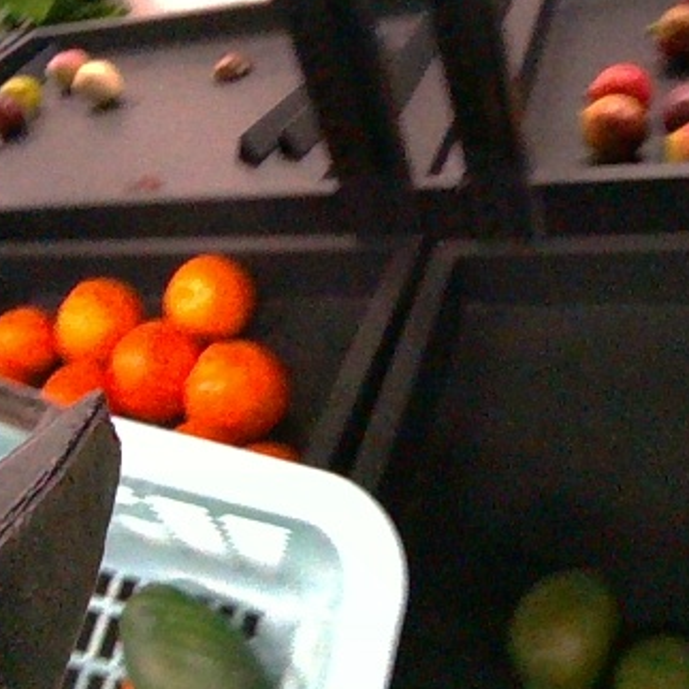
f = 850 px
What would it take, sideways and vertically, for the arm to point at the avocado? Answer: left 8.5 cm, down 25.3 cm
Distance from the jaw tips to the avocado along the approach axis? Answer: approximately 13.0 cm
